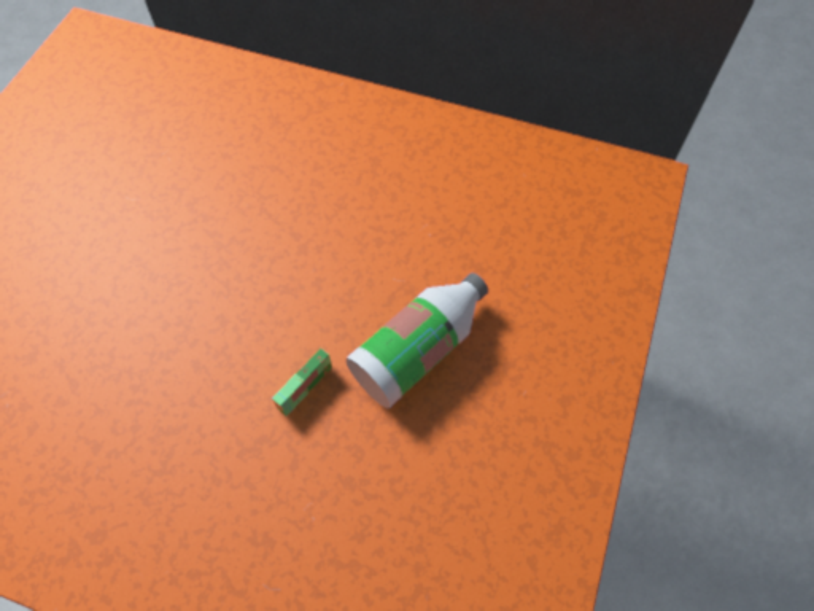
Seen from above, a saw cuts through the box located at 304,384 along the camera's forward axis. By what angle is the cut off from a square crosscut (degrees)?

51 deg

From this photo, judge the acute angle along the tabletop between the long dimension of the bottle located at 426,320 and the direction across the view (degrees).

44 deg

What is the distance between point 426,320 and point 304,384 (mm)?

144 mm

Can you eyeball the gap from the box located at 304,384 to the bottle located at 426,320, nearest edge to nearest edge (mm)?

19 mm

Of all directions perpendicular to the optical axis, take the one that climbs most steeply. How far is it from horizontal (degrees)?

28 deg

